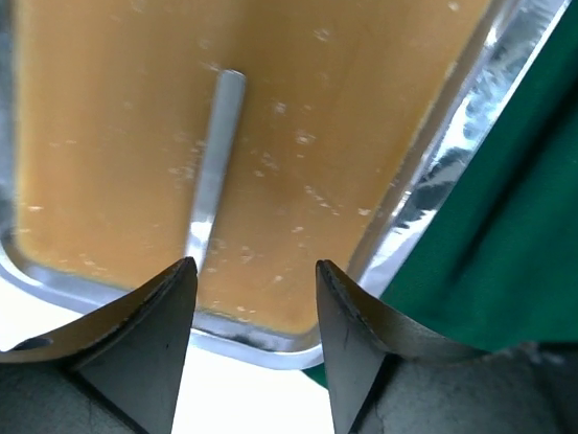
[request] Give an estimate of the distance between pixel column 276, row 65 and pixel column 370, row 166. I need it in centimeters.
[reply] 5.4
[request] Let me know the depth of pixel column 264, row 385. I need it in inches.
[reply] 9.7
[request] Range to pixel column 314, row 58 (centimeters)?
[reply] 14.7
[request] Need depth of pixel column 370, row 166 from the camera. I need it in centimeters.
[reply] 16.7
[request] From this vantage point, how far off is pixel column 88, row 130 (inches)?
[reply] 6.4
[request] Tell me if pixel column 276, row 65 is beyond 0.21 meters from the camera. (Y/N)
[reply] N
